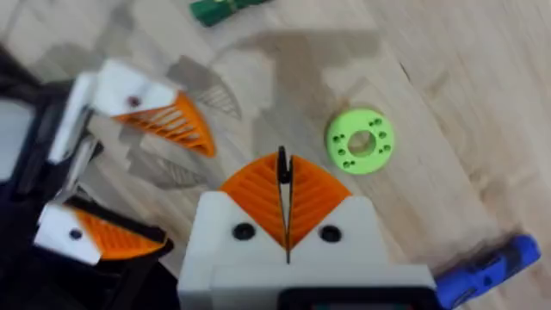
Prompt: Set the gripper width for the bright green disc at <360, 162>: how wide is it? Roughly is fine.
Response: 9 centimetres.

